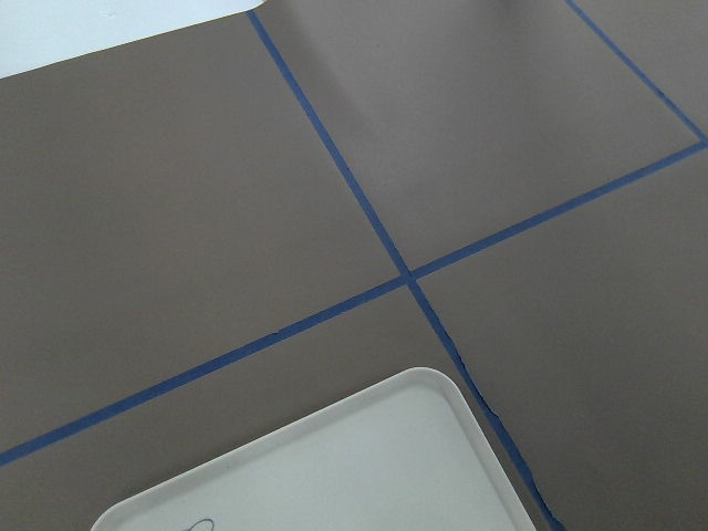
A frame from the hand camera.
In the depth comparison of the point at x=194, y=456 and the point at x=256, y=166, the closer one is the point at x=194, y=456.
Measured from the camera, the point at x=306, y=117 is 56 cm away.
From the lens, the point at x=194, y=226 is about 49 cm away.
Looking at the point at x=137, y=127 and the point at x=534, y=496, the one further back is the point at x=137, y=127.
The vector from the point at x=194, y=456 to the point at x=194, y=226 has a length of 21 cm.
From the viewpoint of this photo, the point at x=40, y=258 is 47 cm away.
